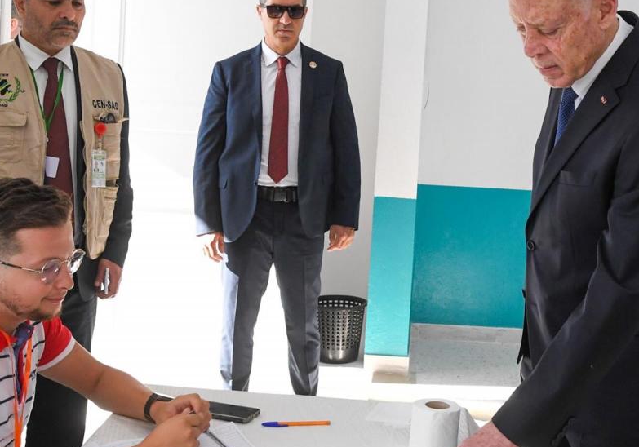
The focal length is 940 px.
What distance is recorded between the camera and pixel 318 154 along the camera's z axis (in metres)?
3.75

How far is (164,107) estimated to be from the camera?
5097 mm

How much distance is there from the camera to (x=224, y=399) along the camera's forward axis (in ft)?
6.67

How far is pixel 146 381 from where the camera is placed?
4437 millimetres

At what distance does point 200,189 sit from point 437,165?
2053mm

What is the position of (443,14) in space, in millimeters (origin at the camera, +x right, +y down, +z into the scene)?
(705, -1190, 5339)

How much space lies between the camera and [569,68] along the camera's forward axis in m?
1.76

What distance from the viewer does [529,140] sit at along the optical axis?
540 centimetres

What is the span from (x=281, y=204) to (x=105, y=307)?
174cm

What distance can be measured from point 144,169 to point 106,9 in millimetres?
882

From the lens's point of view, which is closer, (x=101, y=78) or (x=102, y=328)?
(x=101, y=78)

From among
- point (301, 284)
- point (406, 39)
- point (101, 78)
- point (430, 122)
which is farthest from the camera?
point (430, 122)

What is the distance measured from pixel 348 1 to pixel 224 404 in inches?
145

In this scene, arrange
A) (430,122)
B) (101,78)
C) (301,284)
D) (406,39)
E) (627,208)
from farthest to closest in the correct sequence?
1. (430,122)
2. (406,39)
3. (301,284)
4. (101,78)
5. (627,208)

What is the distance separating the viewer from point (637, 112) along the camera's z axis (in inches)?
65.3

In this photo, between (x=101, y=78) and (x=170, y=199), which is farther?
(x=170, y=199)

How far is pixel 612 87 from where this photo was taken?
172 centimetres

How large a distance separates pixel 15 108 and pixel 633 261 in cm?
177

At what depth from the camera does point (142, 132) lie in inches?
199

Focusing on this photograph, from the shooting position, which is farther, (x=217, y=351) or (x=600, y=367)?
(x=217, y=351)

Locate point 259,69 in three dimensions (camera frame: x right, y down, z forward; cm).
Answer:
(-24, -62, 378)

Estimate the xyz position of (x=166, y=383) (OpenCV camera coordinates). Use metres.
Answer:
(-0.73, 0.76, 4.47)

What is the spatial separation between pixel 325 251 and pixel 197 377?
1211 millimetres
